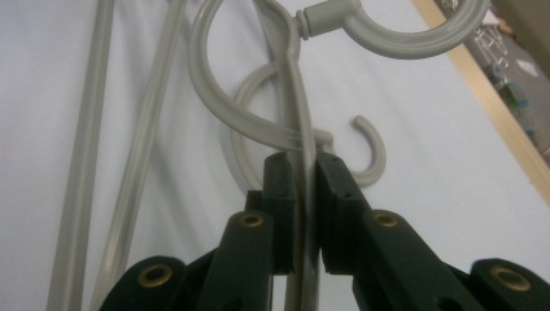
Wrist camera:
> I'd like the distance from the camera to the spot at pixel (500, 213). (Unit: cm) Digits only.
27.3
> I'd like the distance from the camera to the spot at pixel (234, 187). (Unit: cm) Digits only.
18.9
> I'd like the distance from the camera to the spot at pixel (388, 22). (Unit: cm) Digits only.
32.2
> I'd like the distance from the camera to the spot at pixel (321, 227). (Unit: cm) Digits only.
8.5
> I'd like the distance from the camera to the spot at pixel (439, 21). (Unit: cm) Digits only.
38.6
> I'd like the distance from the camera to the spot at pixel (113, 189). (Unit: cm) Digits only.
16.4
